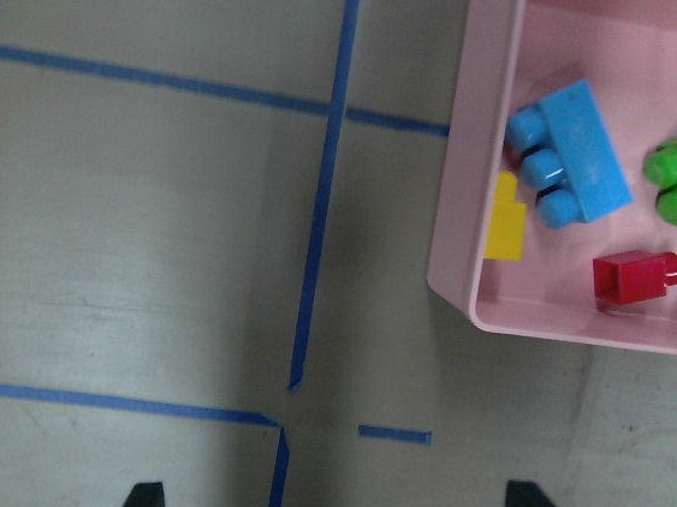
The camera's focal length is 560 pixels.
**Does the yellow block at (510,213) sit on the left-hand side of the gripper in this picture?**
No.

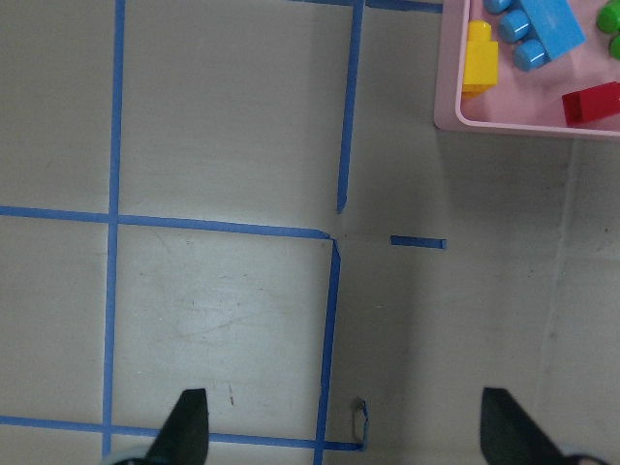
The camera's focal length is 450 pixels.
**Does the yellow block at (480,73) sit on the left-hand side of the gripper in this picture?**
No.

